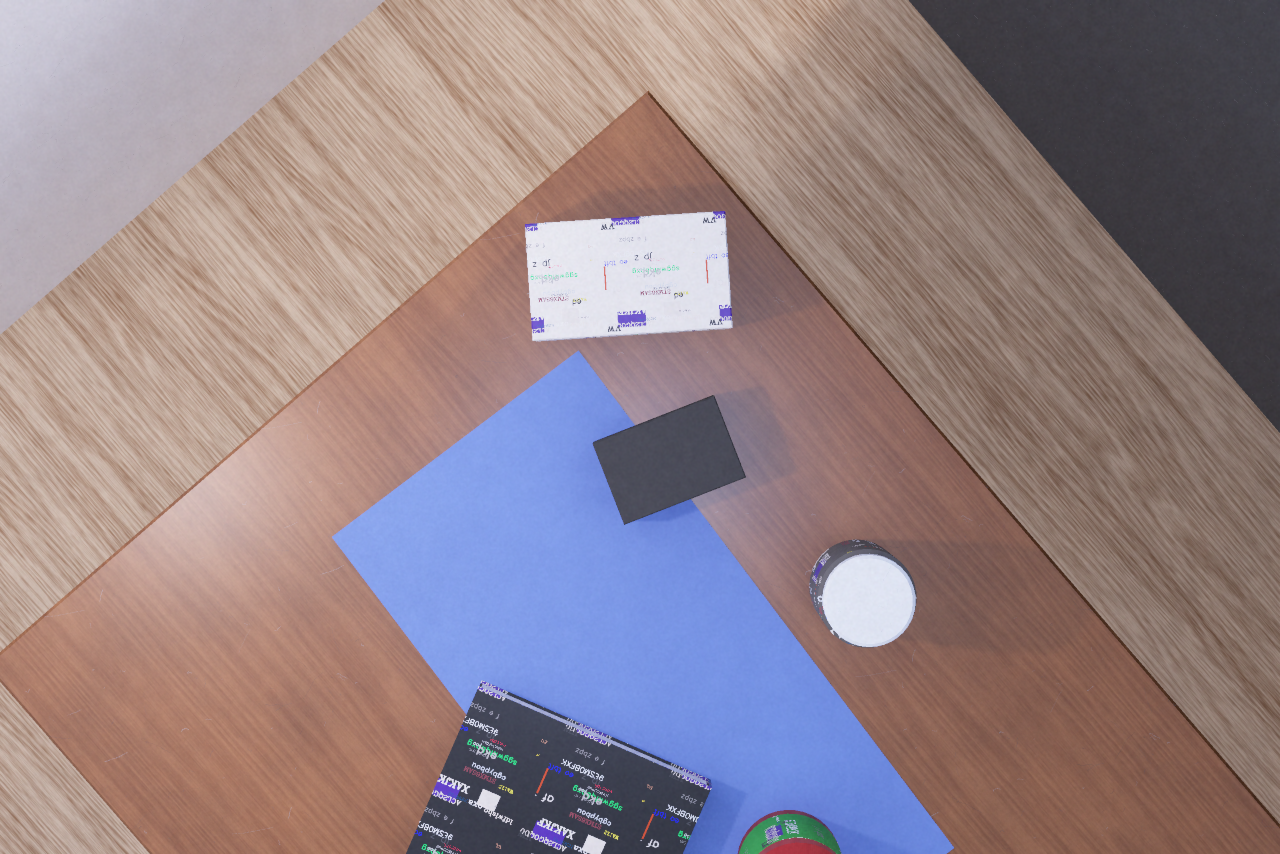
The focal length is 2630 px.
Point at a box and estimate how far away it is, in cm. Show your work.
Pixel: (628, 276)
Opposite edges: (529, 282), (728, 269)
Apparent size = √((728 - 529)² + (282 - 269)²) = 199 px
Physical size ≈ 12.3 cm
Distance = focal length × physical size / apparent size = 2630 × 12.3 / 199 = 162.6 cm
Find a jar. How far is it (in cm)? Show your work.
Pixel: (862, 593)
Opposite edges: (828, 627), (896, 559)
Apparent size = √((896 - 828)² + (627 - 559)²) = 96 px
Physical size ≈ 5.9 cm
Distance = focal length × physical size / apparent size = 2630 × 5.9 / 96 = 161.6 cm
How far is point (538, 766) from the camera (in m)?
1.677
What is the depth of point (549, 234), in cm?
162.8
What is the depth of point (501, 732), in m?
1.677
